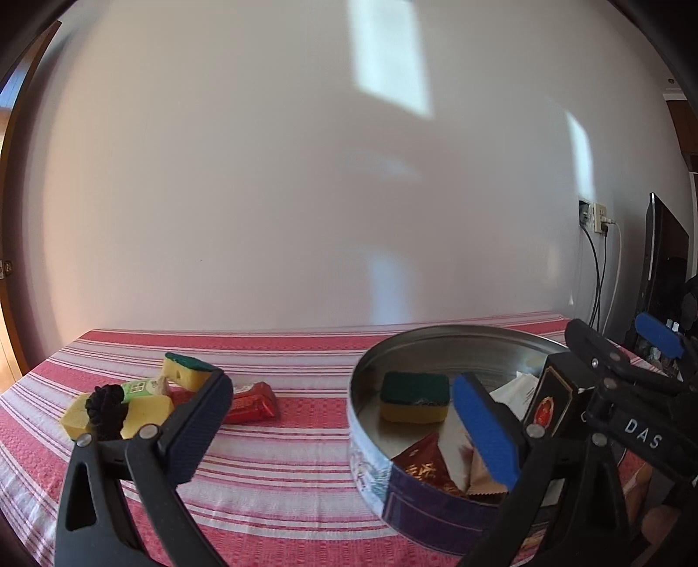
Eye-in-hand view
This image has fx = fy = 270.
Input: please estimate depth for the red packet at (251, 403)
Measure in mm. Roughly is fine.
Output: 229mm
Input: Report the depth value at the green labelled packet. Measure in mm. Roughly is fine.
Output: 220mm
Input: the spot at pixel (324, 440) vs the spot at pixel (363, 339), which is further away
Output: the spot at pixel (363, 339)
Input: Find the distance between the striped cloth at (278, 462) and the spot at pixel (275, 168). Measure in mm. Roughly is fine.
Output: 404mm
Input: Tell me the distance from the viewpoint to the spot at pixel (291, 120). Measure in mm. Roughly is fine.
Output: 365mm
